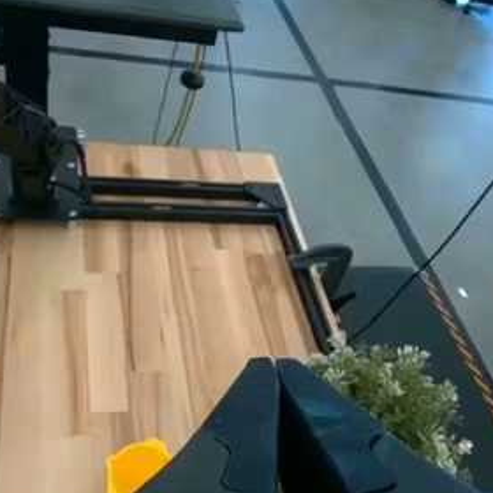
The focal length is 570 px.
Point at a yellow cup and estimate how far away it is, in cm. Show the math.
Position in the image: (141, 460)
Opposite edges: (108, 485), (160, 441)
Span in pixels = sqrt((160 - 108)^2 + (485 - 441)^2) = 68 px
True span ≈ 6.6 cm
Depth = focal length * true span / span in pixels = 570 * 6.6 / 68 = 55.3 cm
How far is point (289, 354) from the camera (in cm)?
74.3
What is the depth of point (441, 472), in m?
0.06
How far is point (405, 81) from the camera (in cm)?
343.6
